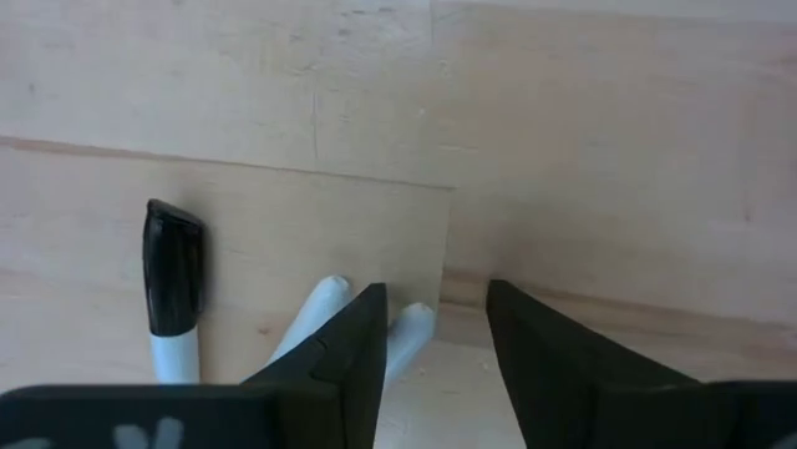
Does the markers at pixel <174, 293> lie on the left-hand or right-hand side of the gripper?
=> My answer: left.
